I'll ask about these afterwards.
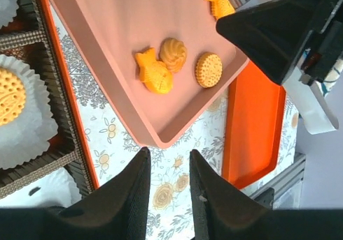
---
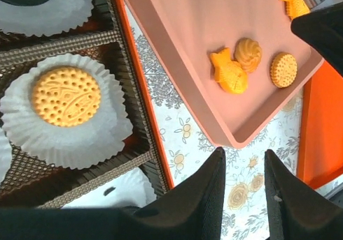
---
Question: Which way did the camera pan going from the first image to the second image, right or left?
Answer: Left

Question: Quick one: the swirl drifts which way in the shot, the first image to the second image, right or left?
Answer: Right

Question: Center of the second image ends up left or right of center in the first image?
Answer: Left

